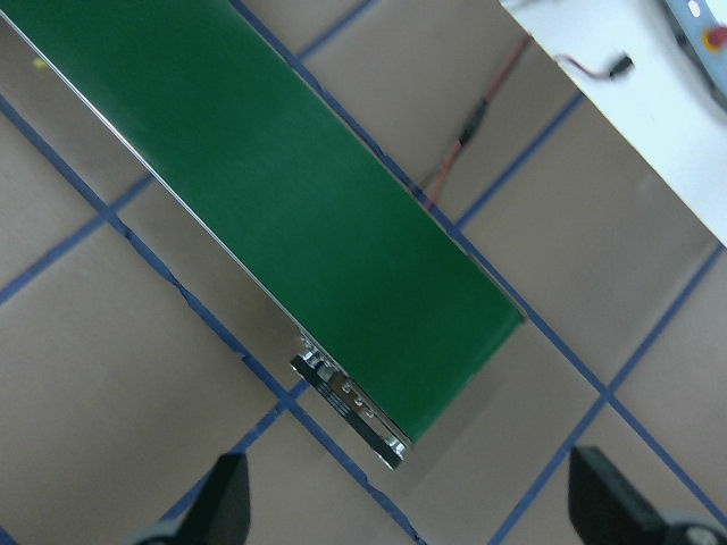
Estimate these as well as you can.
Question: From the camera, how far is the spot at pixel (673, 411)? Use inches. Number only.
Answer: 22.5

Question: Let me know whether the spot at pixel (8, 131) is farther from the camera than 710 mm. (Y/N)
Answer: N

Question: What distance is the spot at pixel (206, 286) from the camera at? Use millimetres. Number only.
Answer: 497

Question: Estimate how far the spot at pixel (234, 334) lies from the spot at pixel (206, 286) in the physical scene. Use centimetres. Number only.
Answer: 5.3

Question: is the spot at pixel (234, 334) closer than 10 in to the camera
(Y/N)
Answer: N

